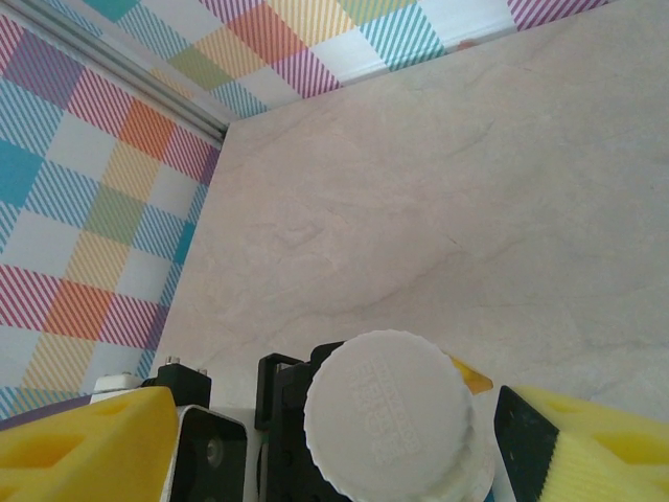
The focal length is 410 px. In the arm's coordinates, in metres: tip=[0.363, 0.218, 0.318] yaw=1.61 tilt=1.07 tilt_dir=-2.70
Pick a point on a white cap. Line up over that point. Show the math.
White cap: pixel (393, 438)
Where the gripper would land: (338, 407)
Gap right in the image ≈ 0.012 m
Gap up in the image ≈ -0.007 m
Image right, in the arm's axes = (cos(yaw), sin(yaw)) = (cos(1.61), sin(1.61)) = (-0.039, 0.999)
Image up, in the arm's axes = (-sin(yaw), cos(yaw)) = (-0.999, -0.039)
Move = gap right * image right + gap up * image up = 0.012 * (-0.039, 0.999) + (-0.007) * (-0.999, -0.039) = (0.007, 0.012) m
Target = tip + move = (0.363, 0.218) + (0.007, 0.012) = (0.370, 0.230) m
Length of the move = sqrt(0.007^2 + 0.012^2) = 0.014 m
Lined up before the move (within 0.02 m)? 0.014 < 0.02, so yes
